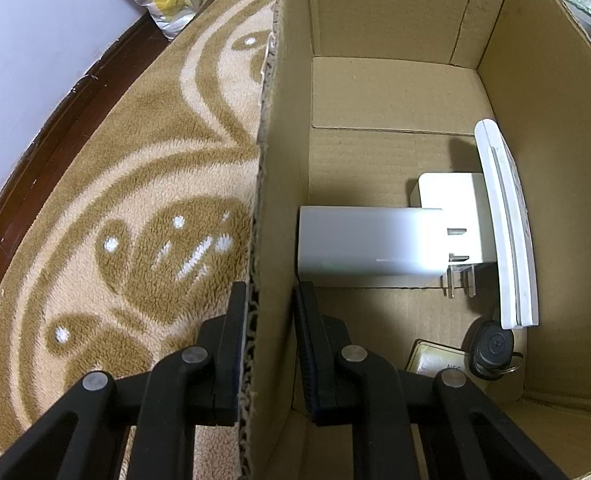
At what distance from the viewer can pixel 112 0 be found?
67.8 centimetres

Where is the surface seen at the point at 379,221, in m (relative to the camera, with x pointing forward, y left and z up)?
(0.126, -0.033, 0.007)

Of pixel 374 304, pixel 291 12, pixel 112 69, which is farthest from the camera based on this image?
pixel 112 69

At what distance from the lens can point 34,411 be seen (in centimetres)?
15.4

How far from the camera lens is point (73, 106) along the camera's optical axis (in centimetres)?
77.0

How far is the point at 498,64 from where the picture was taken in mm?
168

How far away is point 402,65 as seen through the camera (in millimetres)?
207

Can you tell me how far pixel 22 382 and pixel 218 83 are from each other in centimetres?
29.0

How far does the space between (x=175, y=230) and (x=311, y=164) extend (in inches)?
3.68

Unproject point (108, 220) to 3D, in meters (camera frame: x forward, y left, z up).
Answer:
(0.203, 0.132, 0.012)

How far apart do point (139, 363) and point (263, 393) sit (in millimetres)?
132

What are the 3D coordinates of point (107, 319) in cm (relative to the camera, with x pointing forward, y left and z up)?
(17.8, 11.8, -5.4)

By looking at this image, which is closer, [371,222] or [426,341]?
[371,222]

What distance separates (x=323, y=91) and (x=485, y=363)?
19.3 centimetres

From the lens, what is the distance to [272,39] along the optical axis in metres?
0.085

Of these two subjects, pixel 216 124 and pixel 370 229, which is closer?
pixel 370 229

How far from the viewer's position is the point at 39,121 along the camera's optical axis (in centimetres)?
68.7

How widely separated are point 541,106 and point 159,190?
248 mm

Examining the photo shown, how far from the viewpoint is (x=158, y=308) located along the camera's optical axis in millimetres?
179

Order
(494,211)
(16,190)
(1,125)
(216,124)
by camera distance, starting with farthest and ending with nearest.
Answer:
(16,190)
(1,125)
(216,124)
(494,211)

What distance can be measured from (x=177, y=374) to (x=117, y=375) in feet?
0.442

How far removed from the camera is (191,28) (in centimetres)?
28.6

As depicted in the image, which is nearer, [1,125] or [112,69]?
[1,125]
